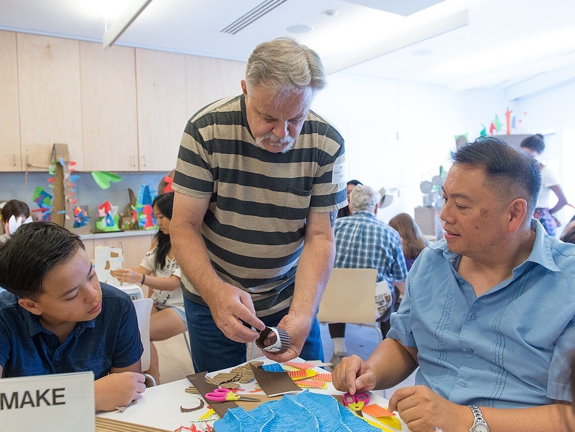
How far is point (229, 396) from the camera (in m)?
1.159
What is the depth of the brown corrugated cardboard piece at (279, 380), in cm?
123.1
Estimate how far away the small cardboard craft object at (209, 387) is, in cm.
121.8
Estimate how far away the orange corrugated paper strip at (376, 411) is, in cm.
111.5
